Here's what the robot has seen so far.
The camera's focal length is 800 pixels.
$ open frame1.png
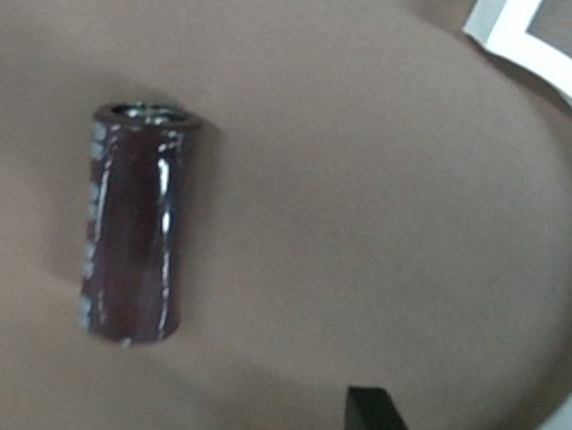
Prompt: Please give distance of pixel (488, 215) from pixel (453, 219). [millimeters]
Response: 10

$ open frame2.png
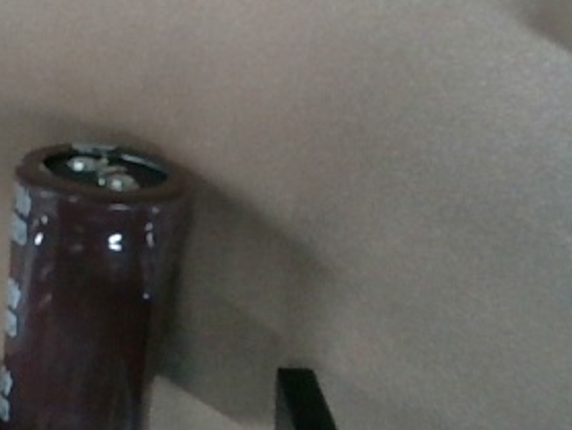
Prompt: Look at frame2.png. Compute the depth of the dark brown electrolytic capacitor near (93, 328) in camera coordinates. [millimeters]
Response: 126

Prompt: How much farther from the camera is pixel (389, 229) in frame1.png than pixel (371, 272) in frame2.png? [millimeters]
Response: 81

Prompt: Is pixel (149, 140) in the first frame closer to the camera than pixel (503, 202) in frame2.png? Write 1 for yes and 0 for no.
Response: 0

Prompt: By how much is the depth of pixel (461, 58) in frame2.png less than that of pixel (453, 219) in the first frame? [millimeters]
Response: 95

